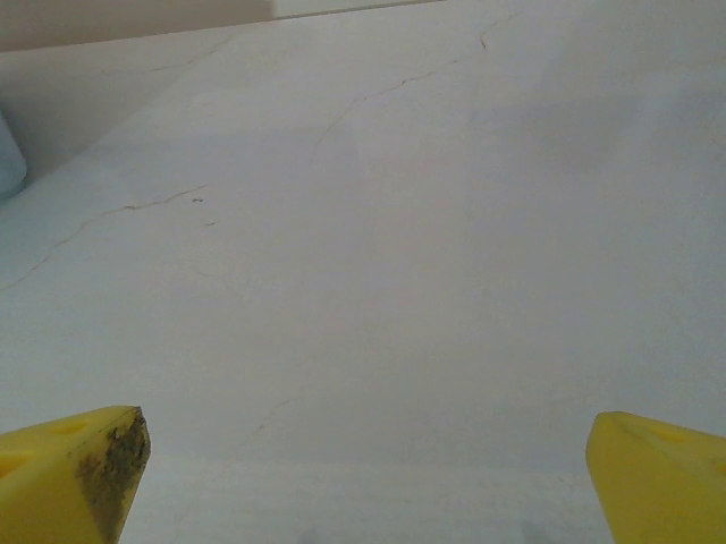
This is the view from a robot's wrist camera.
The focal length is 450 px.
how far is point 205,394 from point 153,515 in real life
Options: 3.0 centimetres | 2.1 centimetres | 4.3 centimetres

4.3 centimetres

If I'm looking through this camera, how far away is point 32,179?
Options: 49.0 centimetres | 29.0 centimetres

29.0 centimetres

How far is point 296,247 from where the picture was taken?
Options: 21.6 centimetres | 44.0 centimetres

21.6 centimetres

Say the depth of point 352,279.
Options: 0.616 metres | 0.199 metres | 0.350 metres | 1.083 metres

0.199 metres

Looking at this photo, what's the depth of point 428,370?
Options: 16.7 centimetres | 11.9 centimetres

16.7 centimetres

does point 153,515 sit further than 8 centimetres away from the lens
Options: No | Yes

Yes

